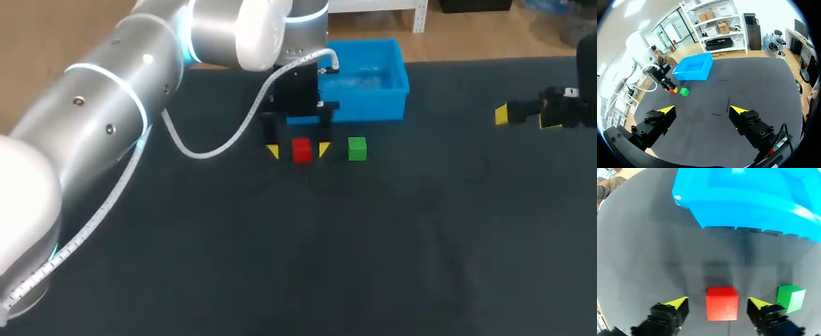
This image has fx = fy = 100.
> Camera distance of the green cube located at (790, 298)?
2.8 inches
> Between the surface at (753, 291) and the red cube located at (722, 303), which is further from where the shot was taken?
the surface at (753, 291)
> how far away is the surface at (722, 288) from the camera in this shot
4.1 inches
> Say the depth of the surface at (760, 261).
4.1 inches
